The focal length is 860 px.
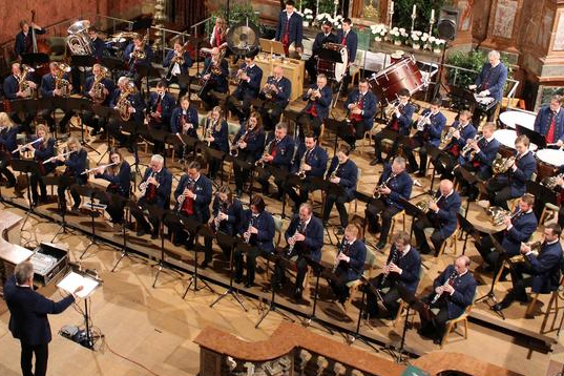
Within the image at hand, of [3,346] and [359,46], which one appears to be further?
[359,46]

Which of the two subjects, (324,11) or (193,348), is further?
(324,11)

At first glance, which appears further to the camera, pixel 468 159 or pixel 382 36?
pixel 382 36

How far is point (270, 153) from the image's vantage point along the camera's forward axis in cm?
1268

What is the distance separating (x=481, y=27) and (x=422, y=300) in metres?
7.56

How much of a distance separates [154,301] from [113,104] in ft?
13.6

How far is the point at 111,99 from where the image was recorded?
14.4 m

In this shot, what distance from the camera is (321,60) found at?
14571mm

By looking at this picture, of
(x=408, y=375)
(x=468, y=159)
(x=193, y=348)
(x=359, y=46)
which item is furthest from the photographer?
(x=359, y=46)

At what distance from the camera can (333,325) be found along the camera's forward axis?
36.0ft

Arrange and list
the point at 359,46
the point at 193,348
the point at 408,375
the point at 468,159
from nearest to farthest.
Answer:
the point at 408,375, the point at 193,348, the point at 468,159, the point at 359,46

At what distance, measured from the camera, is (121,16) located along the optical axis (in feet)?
63.9

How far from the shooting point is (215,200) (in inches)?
454

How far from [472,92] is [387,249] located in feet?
9.87

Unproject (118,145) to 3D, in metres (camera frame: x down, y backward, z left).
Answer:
(-0.71, -14.49, 2.75)

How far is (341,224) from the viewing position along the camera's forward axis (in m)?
12.4

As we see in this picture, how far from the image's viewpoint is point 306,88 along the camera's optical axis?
52.7ft

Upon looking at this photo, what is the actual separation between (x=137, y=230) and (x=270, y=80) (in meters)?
3.36

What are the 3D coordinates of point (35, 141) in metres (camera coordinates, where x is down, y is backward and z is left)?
(-0.69, -12.79, 3.65)

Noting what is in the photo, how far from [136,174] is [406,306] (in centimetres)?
473

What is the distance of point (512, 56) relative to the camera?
1601 centimetres

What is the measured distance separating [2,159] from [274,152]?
4020 millimetres

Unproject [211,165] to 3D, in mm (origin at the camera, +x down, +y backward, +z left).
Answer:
(-353, -13474, 1099)
